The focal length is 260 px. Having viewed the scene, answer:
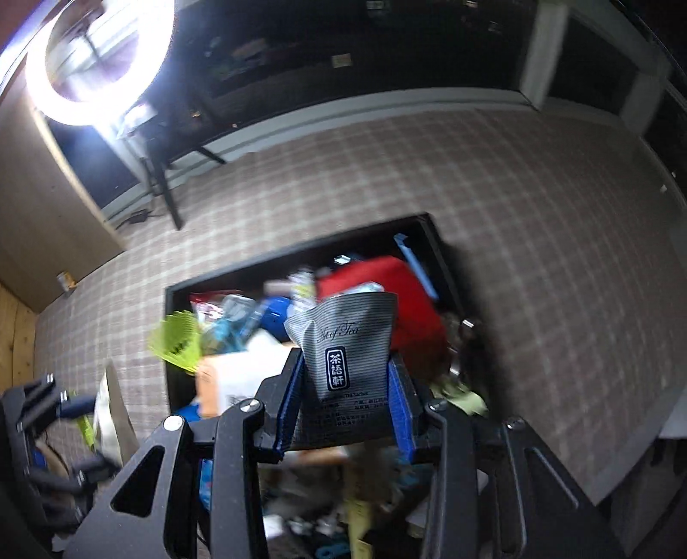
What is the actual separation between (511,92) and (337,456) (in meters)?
0.709

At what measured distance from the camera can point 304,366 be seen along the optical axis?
0.114 meters

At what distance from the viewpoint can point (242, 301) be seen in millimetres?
240

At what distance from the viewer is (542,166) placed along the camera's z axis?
0.315m

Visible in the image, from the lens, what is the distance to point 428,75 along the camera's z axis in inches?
14.25

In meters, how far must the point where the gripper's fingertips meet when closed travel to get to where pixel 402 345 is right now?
0.089

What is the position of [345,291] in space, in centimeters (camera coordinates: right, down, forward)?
(0.3, 0.4, 22.9)

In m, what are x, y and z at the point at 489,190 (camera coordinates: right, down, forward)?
(0.203, -0.134, 0.307)

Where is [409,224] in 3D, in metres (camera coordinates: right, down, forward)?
(0.067, -0.063, 0.254)

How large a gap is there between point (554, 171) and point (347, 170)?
35.9cm

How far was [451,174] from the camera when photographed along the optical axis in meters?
0.323

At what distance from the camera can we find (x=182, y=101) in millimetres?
297

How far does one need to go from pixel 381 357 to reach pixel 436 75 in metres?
0.529

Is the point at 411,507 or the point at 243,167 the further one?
the point at 243,167

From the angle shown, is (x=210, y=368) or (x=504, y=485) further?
(x=210, y=368)

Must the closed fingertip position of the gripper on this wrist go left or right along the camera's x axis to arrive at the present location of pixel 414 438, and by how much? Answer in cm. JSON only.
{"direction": "right", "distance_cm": 2.1}

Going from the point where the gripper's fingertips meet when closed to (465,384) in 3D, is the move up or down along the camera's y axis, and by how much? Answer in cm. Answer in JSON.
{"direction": "down", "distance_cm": 4.7}

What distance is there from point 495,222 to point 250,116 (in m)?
0.430

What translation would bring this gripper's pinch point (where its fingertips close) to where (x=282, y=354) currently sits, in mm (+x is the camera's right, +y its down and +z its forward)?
(-37, 4, 26)

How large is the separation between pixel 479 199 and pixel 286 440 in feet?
1.137

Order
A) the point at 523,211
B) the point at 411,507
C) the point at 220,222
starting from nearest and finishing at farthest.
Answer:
the point at 411,507, the point at 523,211, the point at 220,222

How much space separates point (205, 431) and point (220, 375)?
3.95 inches

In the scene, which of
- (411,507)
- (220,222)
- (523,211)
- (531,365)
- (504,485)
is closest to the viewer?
(504,485)

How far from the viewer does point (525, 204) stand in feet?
0.959

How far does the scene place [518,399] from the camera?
0.693 feet

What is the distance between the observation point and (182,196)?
382 millimetres

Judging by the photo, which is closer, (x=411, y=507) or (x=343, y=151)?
(x=411, y=507)
